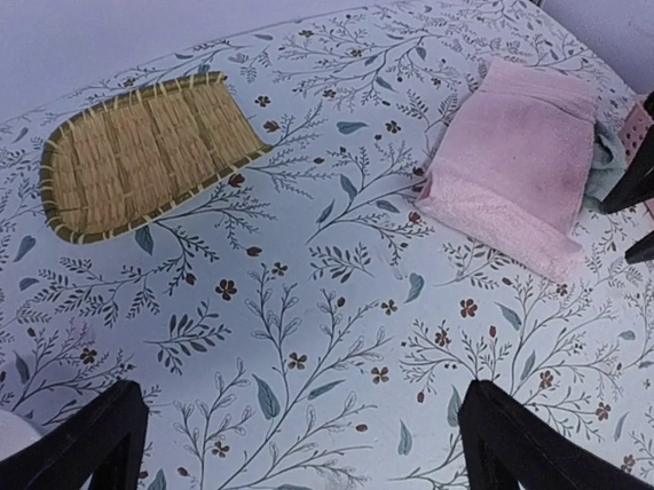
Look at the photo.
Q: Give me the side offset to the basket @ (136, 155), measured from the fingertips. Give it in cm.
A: 16.5 to the left
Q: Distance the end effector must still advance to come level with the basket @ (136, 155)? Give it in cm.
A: 28.6
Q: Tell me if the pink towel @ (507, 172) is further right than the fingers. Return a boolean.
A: True
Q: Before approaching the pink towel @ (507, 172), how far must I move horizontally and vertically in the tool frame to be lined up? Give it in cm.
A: 20.9 to the right, then 3.4 down
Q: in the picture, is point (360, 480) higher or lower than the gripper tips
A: Lower
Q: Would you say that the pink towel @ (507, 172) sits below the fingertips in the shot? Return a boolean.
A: False
